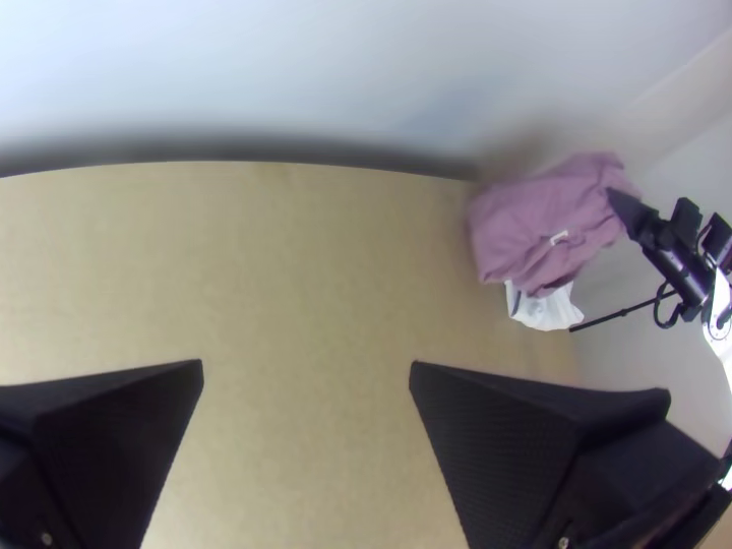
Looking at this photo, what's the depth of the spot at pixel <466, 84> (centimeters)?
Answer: approximately 51.8 cm
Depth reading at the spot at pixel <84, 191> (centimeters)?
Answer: approximately 25.1 cm
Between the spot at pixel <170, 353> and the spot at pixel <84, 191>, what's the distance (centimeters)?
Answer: approximately 18.3 cm
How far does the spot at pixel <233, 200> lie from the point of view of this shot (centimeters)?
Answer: approximately 34.4 cm
